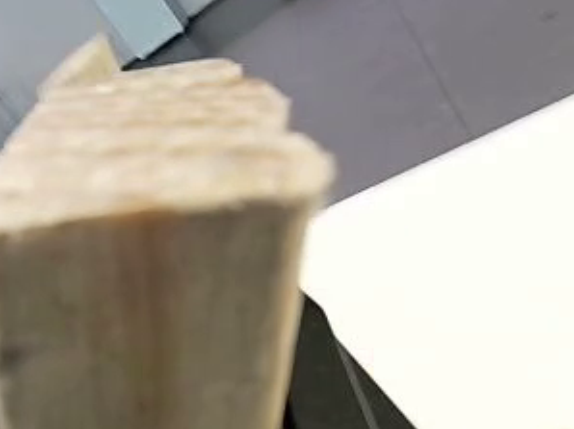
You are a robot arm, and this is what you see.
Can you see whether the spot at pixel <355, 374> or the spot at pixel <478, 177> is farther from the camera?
the spot at pixel <478, 177>
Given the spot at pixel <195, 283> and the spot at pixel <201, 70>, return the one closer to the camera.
the spot at pixel <195, 283>
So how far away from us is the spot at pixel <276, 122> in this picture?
0.065 m
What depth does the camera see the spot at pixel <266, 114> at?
0.067 m
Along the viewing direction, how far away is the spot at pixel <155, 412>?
0.053 m
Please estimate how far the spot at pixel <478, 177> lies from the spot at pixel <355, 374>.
0.366 m
